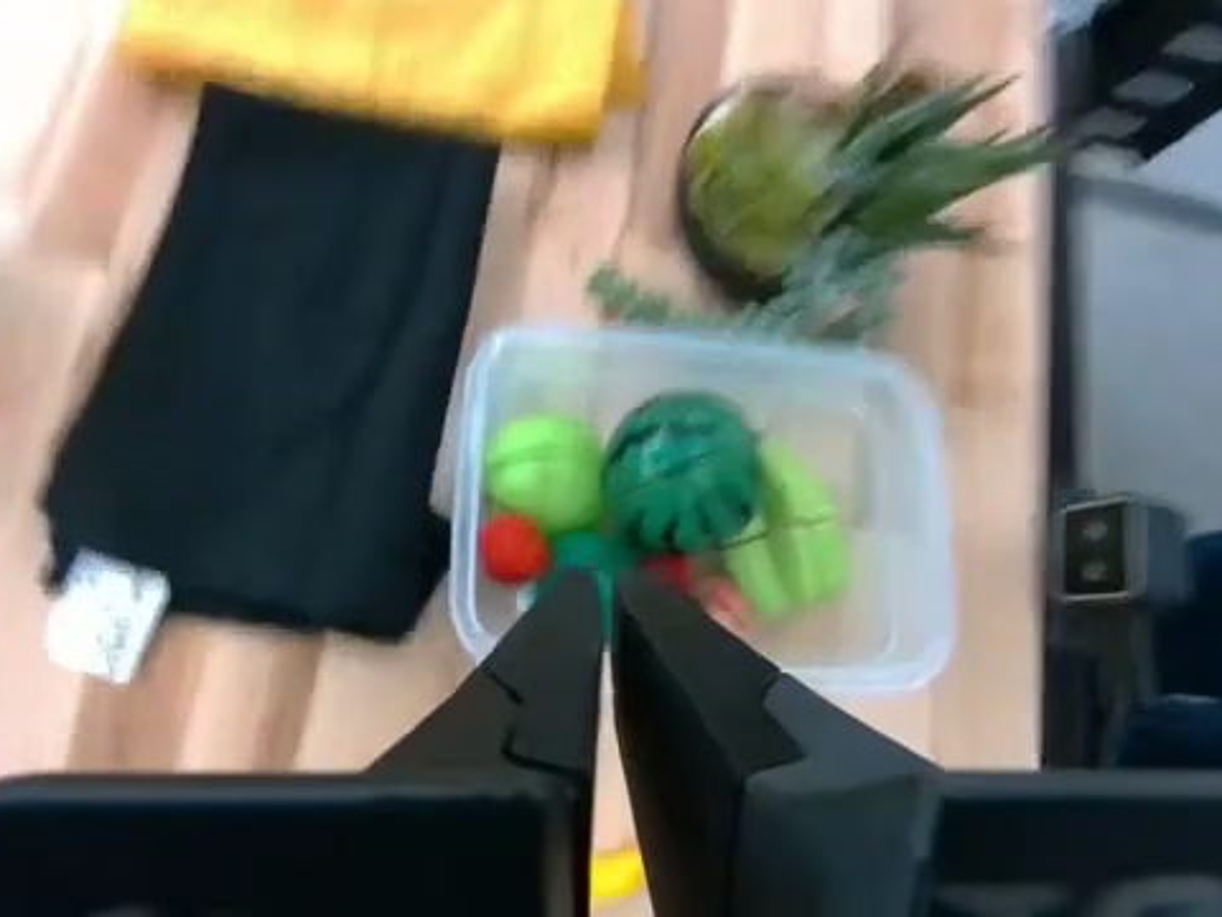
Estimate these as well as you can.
1. Judging by the image, how wide do you think the striped green watermelon at x=681, y=457 is? Roughly is fine.
Close to 6 centimetres.
2. Estimate the distance between the camera and the small red cherry at x=518, y=556. Roughly is fine.
31 centimetres, roughly.
3. what's the real distance the striped green watermelon at x=681, y=457 to the small red cherry at x=518, y=556
Roughly is fine.
Roughly 7 centimetres in a straight line.
